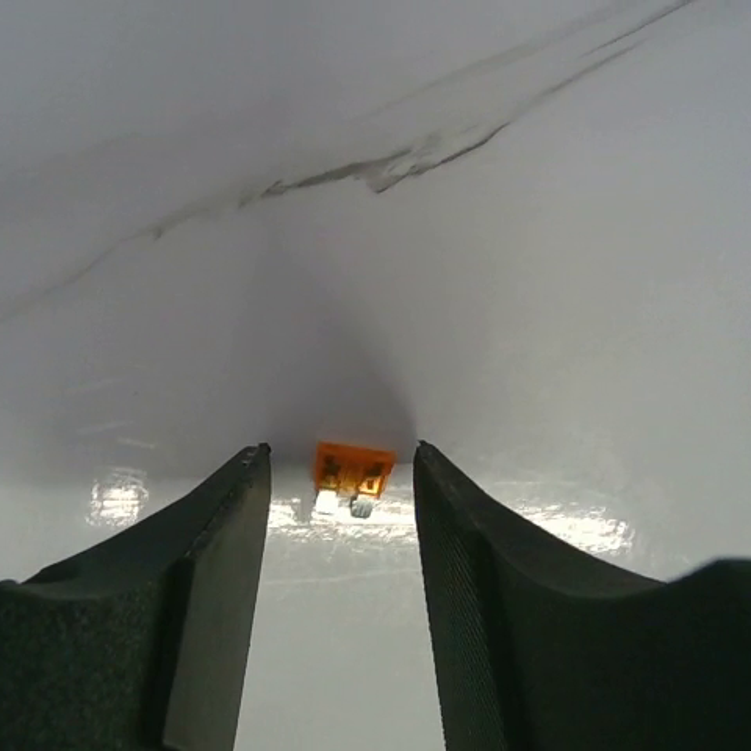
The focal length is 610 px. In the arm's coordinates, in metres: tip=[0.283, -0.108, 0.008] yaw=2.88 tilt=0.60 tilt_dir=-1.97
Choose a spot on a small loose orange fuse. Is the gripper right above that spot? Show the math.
Small loose orange fuse: at (352, 474)
Going straight down, the gripper lands at: (315, 447)
Error right in the picture ≈ 0.008 m
Error up in the picture ≈ -0.007 m
Picture right, in the arm's axes = (cos(yaw), sin(yaw)) = (cos(2.88), sin(2.88)) = (-0.966, 0.259)
Picture up, in the arm's axes = (-sin(yaw), cos(yaw)) = (-0.259, -0.966)
Move = error right × picture right + error up × picture up = 0.008 × (-0.966, 0.259) + (-0.007) × (-0.259, -0.966) = (-0.006, 0.009) m
Goal = tip + move = (0.283, -0.108) + (-0.006, 0.009) = (0.277, -0.099) m
Length of the move = √((-0.006)² + 0.009²) = 0.011 m
Lined up (within 0.02 m)? 0.011 < 0.02, so yes
